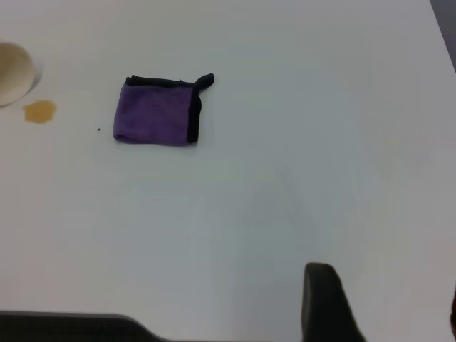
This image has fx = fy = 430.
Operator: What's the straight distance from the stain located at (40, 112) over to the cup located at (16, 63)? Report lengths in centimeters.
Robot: Approx. 8.7 cm
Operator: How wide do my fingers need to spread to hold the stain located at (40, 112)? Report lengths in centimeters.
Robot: Approx. 4.0 cm
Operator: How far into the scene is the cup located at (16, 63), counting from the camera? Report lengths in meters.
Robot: Approx. 0.620 m
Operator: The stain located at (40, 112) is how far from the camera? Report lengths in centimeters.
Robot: Approx. 59.7 cm
